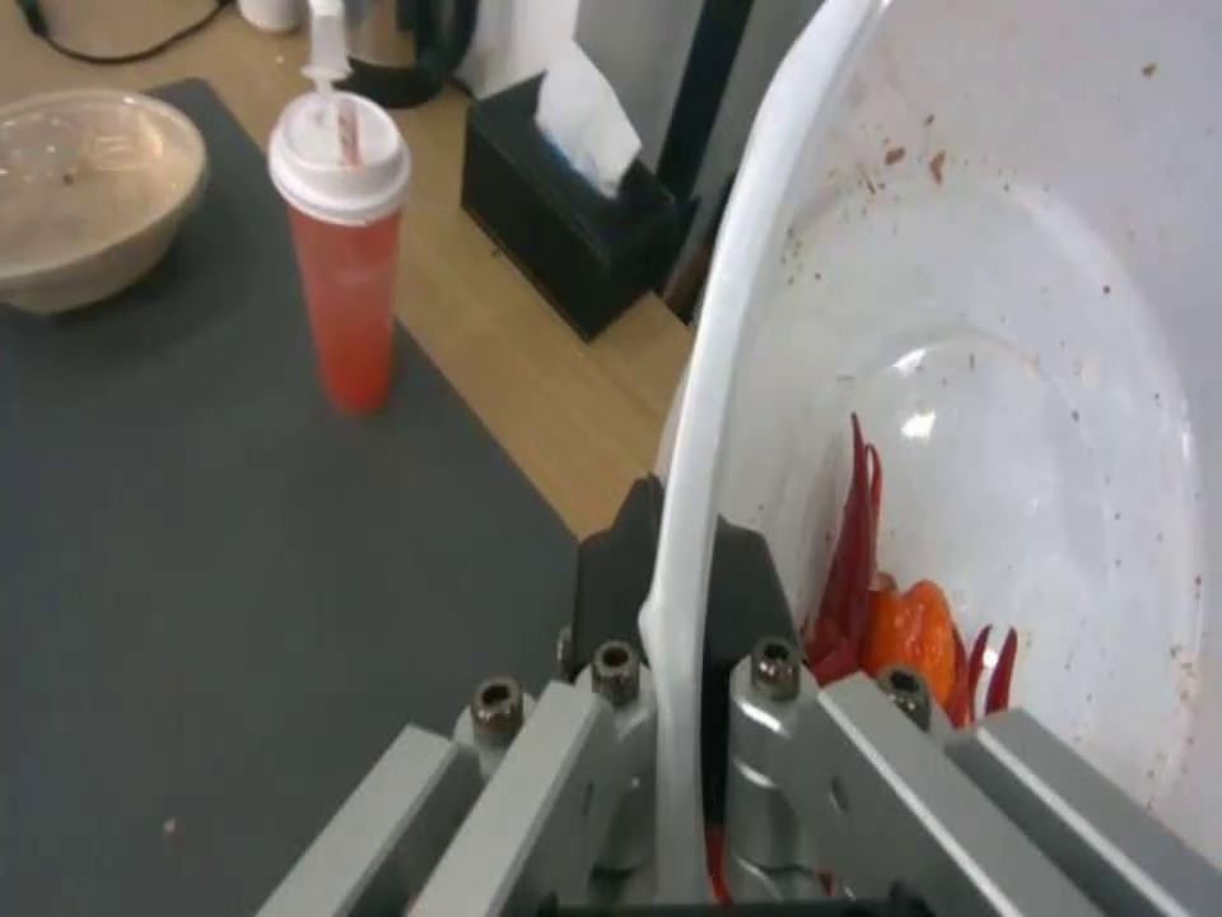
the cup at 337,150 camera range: 40.5 cm
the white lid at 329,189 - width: 8.9 cm
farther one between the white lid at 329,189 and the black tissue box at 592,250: the black tissue box
